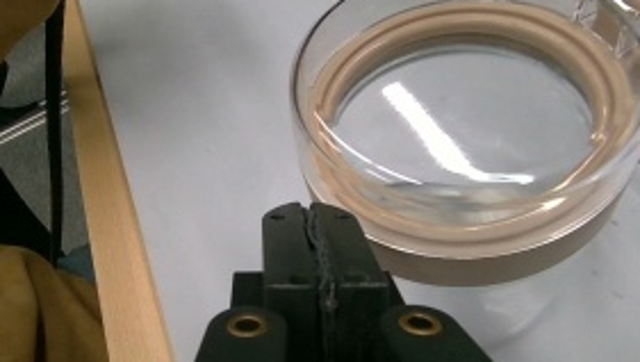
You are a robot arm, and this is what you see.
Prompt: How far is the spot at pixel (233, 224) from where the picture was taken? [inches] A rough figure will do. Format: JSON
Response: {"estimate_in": 9}

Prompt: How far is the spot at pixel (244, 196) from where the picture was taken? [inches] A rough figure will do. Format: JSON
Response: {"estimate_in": 9}

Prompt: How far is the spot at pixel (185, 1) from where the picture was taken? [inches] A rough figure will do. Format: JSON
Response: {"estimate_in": 13}

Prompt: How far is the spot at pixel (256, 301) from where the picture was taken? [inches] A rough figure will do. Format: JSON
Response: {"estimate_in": 3}

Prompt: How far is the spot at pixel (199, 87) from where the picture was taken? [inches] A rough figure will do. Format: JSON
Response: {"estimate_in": 11}

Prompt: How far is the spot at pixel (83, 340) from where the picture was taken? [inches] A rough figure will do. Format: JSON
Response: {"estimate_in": 9}

